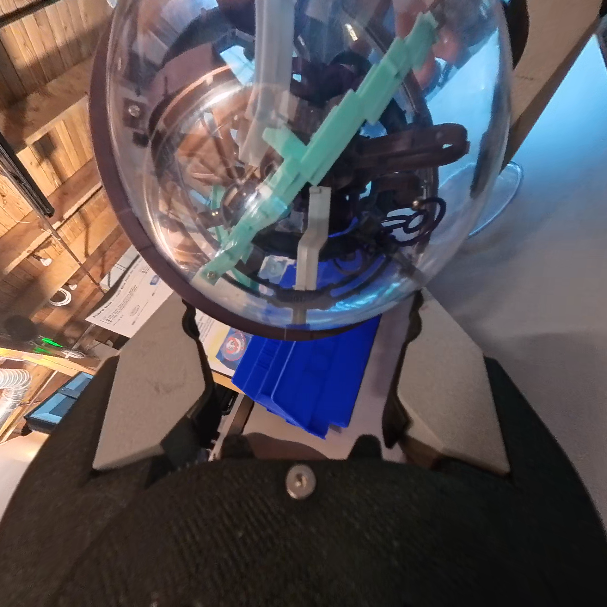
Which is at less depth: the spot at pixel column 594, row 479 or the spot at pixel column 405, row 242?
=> spot at pixel column 405, row 242
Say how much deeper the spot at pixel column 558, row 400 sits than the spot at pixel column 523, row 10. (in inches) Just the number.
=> 1.9
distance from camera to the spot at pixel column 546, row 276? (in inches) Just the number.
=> 7.3
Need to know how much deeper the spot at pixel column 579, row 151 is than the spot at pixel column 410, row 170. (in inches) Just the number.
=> 4.7
